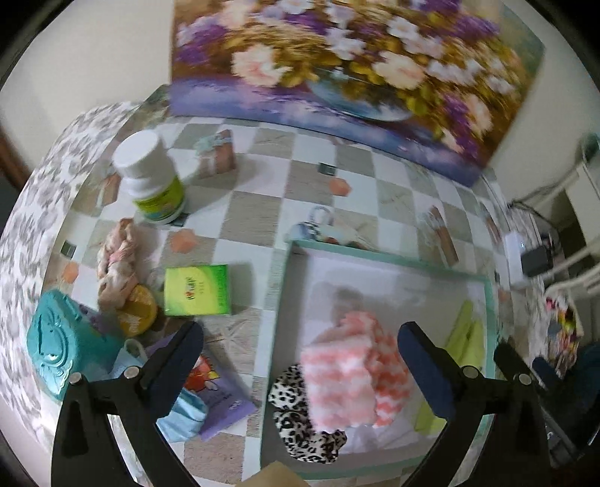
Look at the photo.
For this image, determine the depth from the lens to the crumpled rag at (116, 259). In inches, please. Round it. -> Depth: 7 in.
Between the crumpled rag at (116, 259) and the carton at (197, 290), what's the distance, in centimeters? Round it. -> Somewhere around 10 cm.
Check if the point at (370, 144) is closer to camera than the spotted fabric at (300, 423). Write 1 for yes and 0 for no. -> 0
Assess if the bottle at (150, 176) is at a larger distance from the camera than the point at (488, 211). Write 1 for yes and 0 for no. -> 0
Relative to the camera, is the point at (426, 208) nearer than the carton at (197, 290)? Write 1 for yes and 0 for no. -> 0
